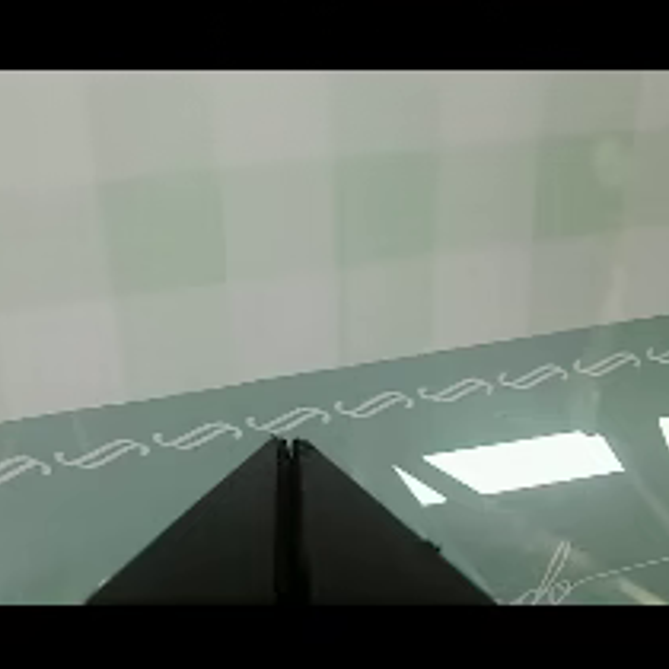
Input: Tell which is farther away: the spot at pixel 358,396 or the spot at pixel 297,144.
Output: the spot at pixel 358,396
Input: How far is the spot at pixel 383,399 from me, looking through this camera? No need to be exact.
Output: approximately 0.30 m
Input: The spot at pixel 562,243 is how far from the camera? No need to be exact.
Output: approximately 0.30 m
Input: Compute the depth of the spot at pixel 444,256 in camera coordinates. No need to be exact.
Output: approximately 0.29 m
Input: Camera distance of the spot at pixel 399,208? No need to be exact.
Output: approximately 0.28 m
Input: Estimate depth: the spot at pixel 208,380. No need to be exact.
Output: approximately 0.28 m
